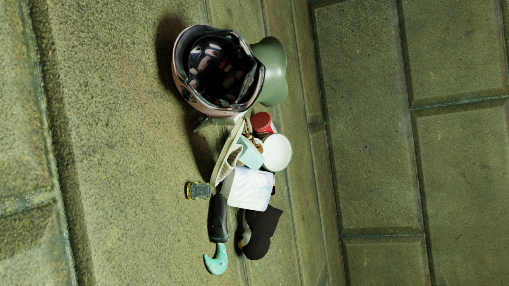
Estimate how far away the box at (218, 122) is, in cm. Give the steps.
Edge pixels: (192, 131), (245, 112)
Actual size ≈ 16.4 cm
Size in the image = √((245 − 192)² + (131 − 112)²) = 56 px
Focal length ≈ 360 px
Distance = focal length × actual size ÷ size in the image = 360 × 16.4 ÷ 56 = 105.4 cm
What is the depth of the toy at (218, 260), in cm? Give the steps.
Edge pixels: (218, 242), (217, 275)
Actual size ≈ 9.2 cm
Size in the image = √((218 − 217)² + (275 − 242)²) = 33 px
Distance = focal length × actual size ÷ size in the image = 360 × 9.2 ÷ 33 = 100.4 cm
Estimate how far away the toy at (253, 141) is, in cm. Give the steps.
Edge pixels: (246, 133), (263, 151)
Actual size ≈ 8.9 cm
Size in the image = √((263 − 246)² + (151 − 133)²) = 25 px
Distance = focal length × actual size ÷ size in the image = 360 × 8.9 ÷ 25 = 128.2 cm
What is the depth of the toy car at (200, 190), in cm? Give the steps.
Edge pixels: (186, 191), (211, 191)
Actual size ≈ 6.8 cm
Size in the image = 211 − 186 = 25 px
Distance = focal length × actual size ÷ size in the image = 360 × 6.8 ÷ 25 = 97.9 cm
